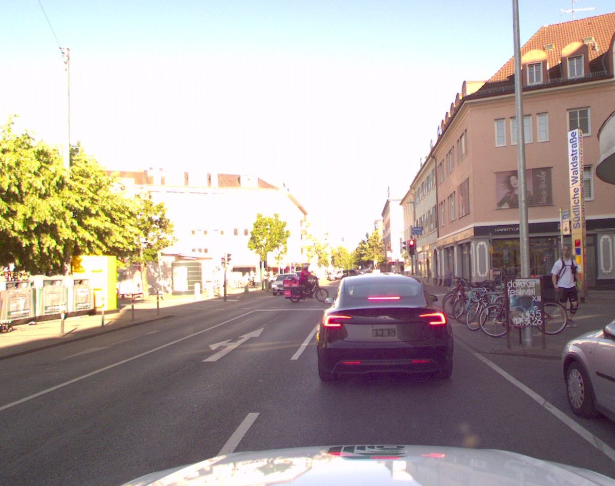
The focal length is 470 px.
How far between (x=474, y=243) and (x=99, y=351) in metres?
21.3

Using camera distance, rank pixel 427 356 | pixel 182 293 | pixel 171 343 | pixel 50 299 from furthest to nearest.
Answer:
pixel 182 293, pixel 50 299, pixel 171 343, pixel 427 356

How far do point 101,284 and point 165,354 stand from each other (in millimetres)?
12478

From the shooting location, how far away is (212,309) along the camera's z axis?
74.3 ft

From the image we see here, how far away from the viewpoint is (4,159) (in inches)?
645

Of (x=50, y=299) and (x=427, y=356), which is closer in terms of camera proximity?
(x=427, y=356)

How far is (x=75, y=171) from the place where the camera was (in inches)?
826

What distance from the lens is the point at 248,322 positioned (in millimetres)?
14835

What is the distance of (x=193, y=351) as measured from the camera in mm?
9624

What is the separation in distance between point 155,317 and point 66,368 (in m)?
10.2

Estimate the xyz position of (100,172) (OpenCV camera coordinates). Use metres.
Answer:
(-9.52, -3.22, 23.57)

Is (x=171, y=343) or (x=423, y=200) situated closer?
(x=171, y=343)

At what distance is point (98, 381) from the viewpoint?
7.33 meters

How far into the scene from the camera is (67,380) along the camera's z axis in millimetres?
7644

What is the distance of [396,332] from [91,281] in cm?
1787

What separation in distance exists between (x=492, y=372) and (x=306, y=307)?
1351cm

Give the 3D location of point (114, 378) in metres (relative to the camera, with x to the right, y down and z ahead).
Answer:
(-2.89, 2.05, 7.45)

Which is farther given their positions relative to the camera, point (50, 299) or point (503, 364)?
point (50, 299)

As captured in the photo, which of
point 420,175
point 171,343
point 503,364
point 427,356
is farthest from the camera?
point 420,175

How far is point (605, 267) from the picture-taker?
2315 centimetres

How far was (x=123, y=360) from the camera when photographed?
908 cm

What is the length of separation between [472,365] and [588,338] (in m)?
2.84

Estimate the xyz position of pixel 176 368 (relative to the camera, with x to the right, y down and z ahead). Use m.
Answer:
(-2.07, 2.02, 7.80)
